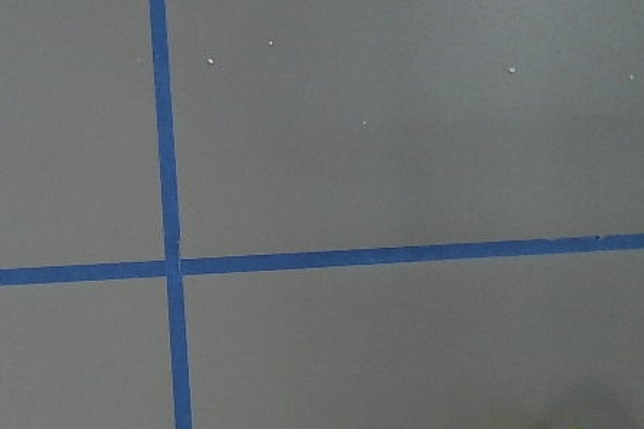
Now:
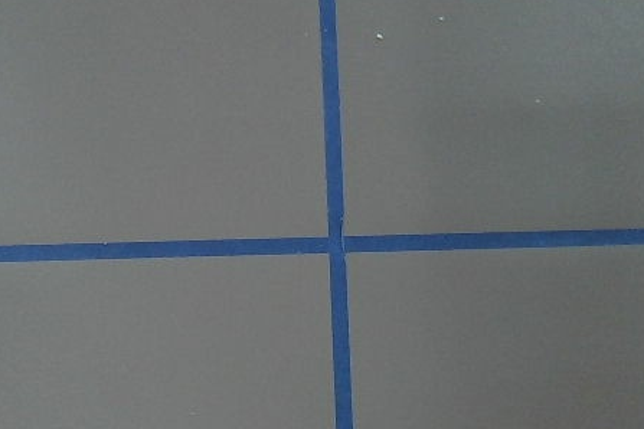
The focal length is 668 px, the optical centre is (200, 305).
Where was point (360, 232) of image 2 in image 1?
[197, 255]
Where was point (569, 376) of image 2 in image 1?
[400, 388]
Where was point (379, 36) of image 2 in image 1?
[210, 61]
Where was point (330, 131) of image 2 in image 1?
[165, 156]
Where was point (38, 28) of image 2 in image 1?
out of view
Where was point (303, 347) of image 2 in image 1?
[142, 371]
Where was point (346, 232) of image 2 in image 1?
[182, 255]
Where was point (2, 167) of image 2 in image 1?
out of view
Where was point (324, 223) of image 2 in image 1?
[161, 247]
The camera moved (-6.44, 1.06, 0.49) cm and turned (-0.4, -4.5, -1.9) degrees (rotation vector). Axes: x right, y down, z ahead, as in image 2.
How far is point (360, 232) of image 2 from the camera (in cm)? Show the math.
In image 1: (197, 255)
Lens distortion: small
Without the rotation = (197, 255) rotated by (0.4, 4.5, 1.9) degrees = (251, 251)
Shift in x = 251 − 360 = -109 px
Pixels from centre = 251 − 200 = 51 px
Depth = (focal length × move right − pixels from centre × move ahead) / shift = (668 × (-6.44) − 51 × 0.49) / (-109) = (-4301.92 − 24.99) / (-109) = -4326.91 / (-109) = 39.7 cm
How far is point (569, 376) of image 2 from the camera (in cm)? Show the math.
In image 1: (400, 388)
Lens distortion: small
Without the rotation = (400, 388) rotated by (0.4, 4.5, 1.9) degrees = (456, 393)
Shift in x = 456 − 569 = -113 px
Pixels from centre = 456 − 200 = 256 px
Depth = (focal length × move right − pixels from centre × move ahead) / shift = (668 × (-6.44) − 256 × 0.49) / (-113) = (-4301.92 − 125.44) / (-113) = -4427.36 / (-113) = 39.2 cm
